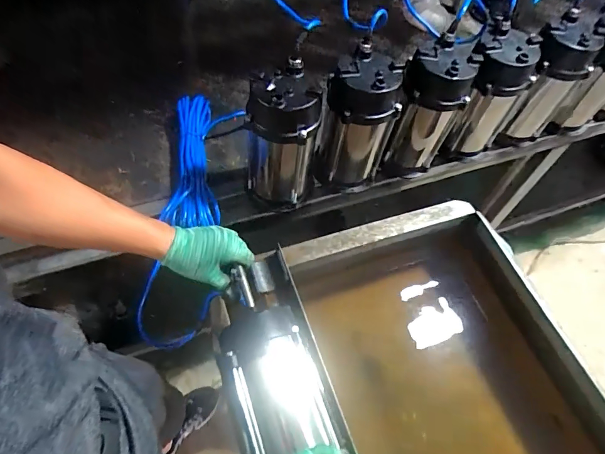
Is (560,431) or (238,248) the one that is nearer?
(238,248)

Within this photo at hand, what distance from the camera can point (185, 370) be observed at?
1.346 m

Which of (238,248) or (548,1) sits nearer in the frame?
(238,248)

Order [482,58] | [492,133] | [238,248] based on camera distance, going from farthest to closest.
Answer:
1. [492,133]
2. [482,58]
3. [238,248]

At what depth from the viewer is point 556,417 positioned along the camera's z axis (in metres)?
0.770

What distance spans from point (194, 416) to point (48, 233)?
0.940 metres

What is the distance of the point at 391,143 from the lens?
0.800 m

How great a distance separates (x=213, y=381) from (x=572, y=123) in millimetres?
1269

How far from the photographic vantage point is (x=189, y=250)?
0.575 meters

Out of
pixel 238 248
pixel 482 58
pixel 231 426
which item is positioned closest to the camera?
pixel 238 248

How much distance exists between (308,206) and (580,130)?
710mm

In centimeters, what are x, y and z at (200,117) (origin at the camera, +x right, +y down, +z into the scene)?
(-22.5, -24.1, 87.2)

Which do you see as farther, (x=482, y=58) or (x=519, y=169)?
(x=519, y=169)

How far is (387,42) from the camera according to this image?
1.153m

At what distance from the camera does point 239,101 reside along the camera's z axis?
0.972m

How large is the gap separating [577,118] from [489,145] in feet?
0.762

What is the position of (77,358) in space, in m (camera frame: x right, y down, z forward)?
(-0.230, 0.134, 0.404)

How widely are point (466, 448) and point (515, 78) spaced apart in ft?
2.229

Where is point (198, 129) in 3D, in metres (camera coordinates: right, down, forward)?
(-0.225, -0.210, 0.852)

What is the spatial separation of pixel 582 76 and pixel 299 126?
597mm

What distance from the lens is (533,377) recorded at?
31.90 inches

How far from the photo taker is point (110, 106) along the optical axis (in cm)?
89.1

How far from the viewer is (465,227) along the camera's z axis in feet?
2.661
